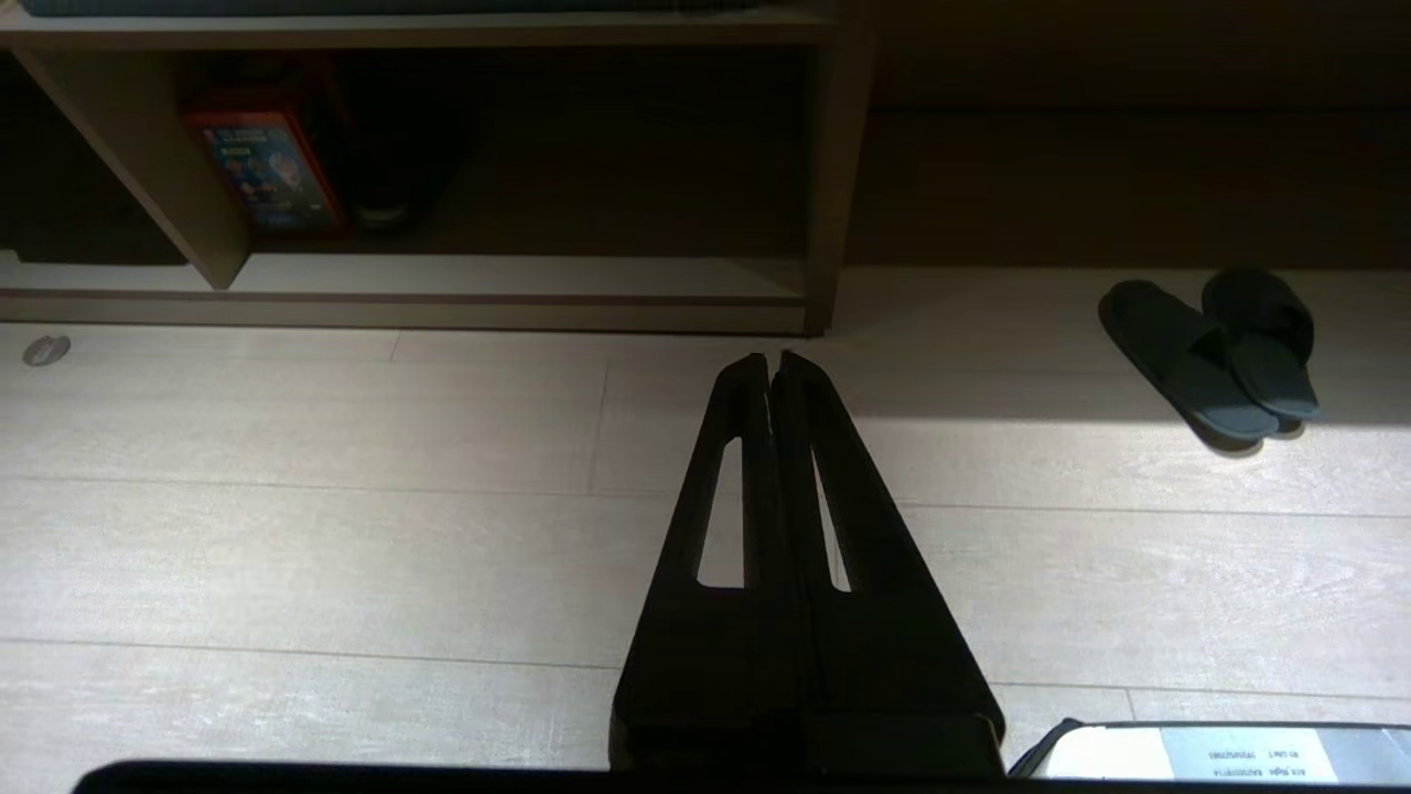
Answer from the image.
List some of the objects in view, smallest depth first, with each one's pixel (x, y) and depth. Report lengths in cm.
1. dark gray slipper: [1181, 351], 88.3 cm
2. red box: [275, 146], 90.1 cm
3. dark gray slipper: [1270, 330], 91.8 cm
4. round metal floor cap: [46, 351], 100.7 cm
5. wooden shelf unit: [707, 162], 106.8 cm

